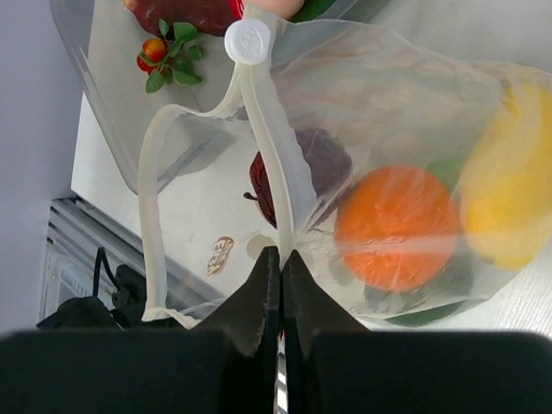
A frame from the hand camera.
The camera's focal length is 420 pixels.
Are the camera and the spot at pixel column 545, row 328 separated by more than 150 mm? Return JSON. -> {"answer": true}
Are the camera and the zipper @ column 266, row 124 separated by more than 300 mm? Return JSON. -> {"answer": false}
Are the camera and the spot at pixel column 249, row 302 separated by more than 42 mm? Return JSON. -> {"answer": true}
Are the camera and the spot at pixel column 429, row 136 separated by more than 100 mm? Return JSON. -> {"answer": true}
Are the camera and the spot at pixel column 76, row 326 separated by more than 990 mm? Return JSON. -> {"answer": false}
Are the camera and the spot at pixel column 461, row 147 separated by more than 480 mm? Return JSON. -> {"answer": false}
